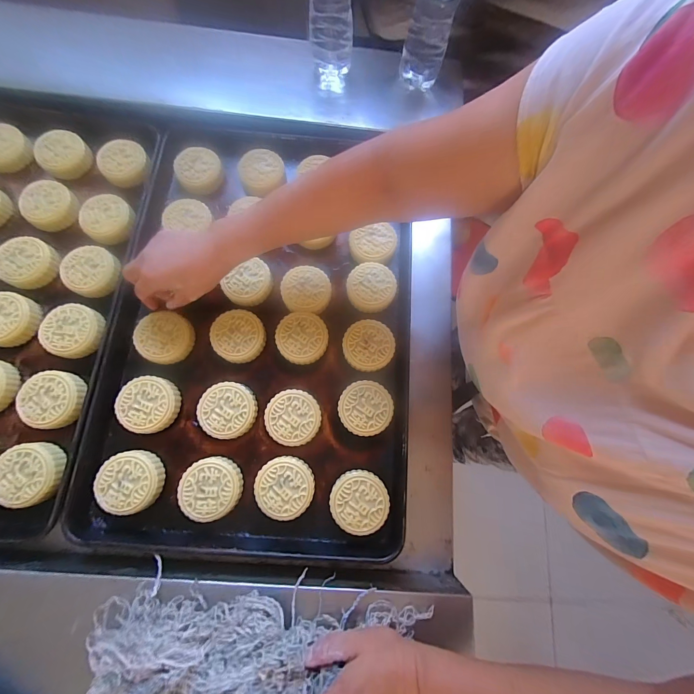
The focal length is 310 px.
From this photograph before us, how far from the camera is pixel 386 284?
1.455ft

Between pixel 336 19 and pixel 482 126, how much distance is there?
0.417 metres

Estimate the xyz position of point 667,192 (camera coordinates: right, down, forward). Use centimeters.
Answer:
(16.2, -7.8, 15.8)

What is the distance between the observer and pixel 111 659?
0.951 feet

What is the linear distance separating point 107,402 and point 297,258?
32.0cm

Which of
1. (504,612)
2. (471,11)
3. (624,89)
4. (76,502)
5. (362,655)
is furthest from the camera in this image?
(504,612)

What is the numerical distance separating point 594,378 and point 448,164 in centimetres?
19.9

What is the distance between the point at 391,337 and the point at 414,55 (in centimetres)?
46.0

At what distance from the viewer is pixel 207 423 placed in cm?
39.2

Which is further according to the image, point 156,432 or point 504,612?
point 504,612

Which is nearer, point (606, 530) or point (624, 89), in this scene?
point (624, 89)

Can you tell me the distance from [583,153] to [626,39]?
46 millimetres

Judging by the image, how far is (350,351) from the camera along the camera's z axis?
42.1 cm

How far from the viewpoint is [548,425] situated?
0.832 ft

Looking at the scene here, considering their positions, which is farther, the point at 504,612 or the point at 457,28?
the point at 504,612

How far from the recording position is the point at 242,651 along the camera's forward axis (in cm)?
29.9

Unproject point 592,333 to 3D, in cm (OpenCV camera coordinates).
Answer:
(17.7, -1.0, 22.4)

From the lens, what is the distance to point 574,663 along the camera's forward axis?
103.2cm

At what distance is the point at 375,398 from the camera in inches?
15.96

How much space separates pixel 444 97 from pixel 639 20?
463 mm

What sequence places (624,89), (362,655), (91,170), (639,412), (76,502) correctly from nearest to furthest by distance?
1. (624,89)
2. (639,412)
3. (362,655)
4. (76,502)
5. (91,170)

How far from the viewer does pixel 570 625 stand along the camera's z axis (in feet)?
3.619

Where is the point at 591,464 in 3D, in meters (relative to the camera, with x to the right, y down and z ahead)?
(0.187, 0.090, 0.238)
